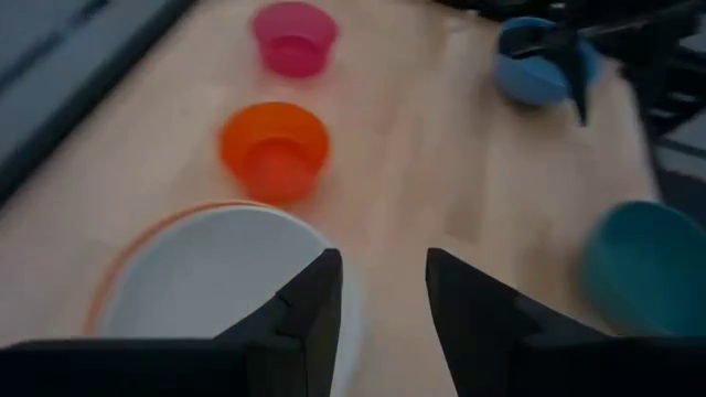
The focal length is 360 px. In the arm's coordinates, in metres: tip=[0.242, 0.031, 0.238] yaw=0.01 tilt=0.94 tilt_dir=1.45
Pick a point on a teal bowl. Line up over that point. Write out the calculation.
Teal bowl: pixel (643, 270)
Where the gripper would land: (321, 376)
Offset right in the picture ≈ 0.363 m
Offset up in the picture ≈ 0.112 m
Picture right, in the arm's axes = (cos(yaw), sin(yaw)) = (cos(0.01), sin(0.01)) = (1.000, 0.010)
Picture up, in the arm's axes = (-sin(yaw), cos(yaw)) = (-0.010, 1.000)
Move = offset right · picture right + offset up · picture up = 0.363 · (1.000, 0.010) + 0.112 · (-0.010, 1.000) = (0.362, 0.116) m
Target = tip + move = (0.242, 0.031) + (0.362, 0.116) = (0.604, 0.147) m
Length of the move = √(0.362² + 0.116²) = 0.380 m
Lined up to begin with (within 0.02 m)? 0.380 ≥ 0.02, so no
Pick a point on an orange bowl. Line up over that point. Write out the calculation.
Orange bowl: pixel (273, 142)
Where the gripper would land: (321, 376)
Offset right in the picture ≈ -0.071 m
Offset up in the picture ≈ 0.251 m
Picture right, in the arm's axes = (cos(yaw), sin(yaw)) = (cos(0.01), sin(0.01)) = (1.000, 0.010)
Picture up, in the arm's axes = (-sin(yaw), cos(yaw)) = (-0.010, 1.000)
Move = offset right · picture right + offset up · picture up = -0.071 · (1.000, 0.010) + 0.251 · (-0.010, 1.000) = (-0.074, 0.250) m
Target = tip + move = (0.242, 0.031) + (-0.074, 0.250) = (0.168, 0.281) m
Length of the move = √((-0.074)² + 0.250²) = 0.261 m
Lined up to begin with (within 0.02 m)? 0.261 ≥ 0.02, so no
